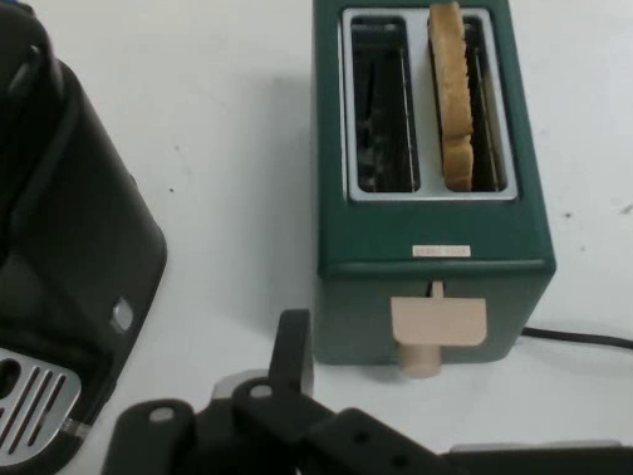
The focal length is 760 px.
Which has the larger distance to the camera, the surface at (69, 299) or the surface at (270, 205)? -> The surface at (270, 205).
How far apart are the surface at (270, 205) and the surface at (356, 287) in real space, point to point? -> 0.20m.
Compute the depth of the surface at (356, 287) in camera coordinates. -> 0.40m.
Relative to the camera, is the surface at (35, 434) nearer than the surface at (447, 132)? Reply YES or NO. -> NO.
